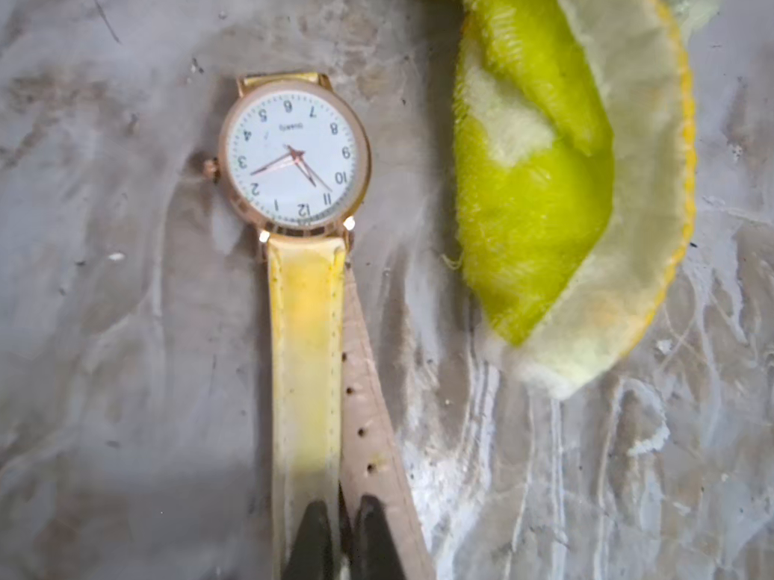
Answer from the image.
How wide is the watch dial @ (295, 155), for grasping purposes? 1.0 inches
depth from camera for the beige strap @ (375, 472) 3.8 inches
